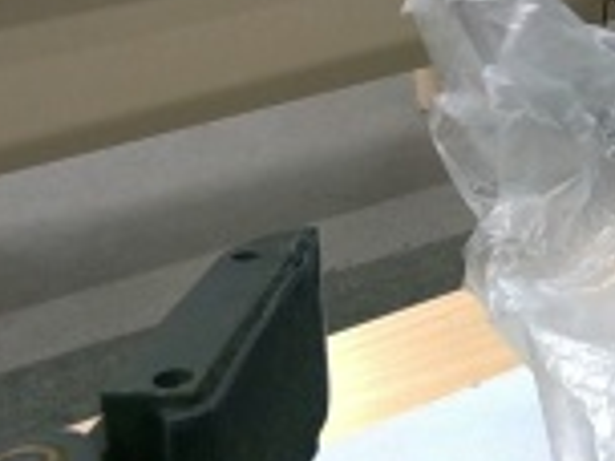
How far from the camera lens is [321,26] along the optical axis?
62.41 inches

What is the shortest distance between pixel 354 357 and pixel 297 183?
1.657m

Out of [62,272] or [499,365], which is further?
[62,272]

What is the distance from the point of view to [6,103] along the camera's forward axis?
1.529 m

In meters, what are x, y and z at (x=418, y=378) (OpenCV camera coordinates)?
(0.056, 0.074, 0.438)

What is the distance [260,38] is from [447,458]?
129.0cm

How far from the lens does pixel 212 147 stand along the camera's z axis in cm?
236.7

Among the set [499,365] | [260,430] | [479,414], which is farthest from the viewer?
[499,365]

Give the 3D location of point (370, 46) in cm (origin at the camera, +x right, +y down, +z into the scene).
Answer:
(12.0, -33.7, 162.7)

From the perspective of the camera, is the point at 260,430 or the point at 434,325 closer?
the point at 260,430

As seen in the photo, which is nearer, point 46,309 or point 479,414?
point 479,414

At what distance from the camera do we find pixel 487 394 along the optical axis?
15.23 inches

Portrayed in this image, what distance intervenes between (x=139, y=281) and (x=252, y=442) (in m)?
1.833

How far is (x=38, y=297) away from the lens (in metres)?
1.911

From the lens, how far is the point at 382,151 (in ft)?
7.105

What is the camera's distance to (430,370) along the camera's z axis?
0.440 m

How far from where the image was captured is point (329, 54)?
161.5 centimetres

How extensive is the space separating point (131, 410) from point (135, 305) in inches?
69.60

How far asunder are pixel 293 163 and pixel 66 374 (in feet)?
2.533

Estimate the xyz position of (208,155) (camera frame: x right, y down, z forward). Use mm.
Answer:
(-233, -188, 2325)

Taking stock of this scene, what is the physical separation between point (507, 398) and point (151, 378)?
0.328m

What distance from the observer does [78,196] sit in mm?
2269

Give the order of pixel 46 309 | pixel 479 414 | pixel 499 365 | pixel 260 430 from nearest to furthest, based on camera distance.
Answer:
pixel 260 430 → pixel 479 414 → pixel 499 365 → pixel 46 309
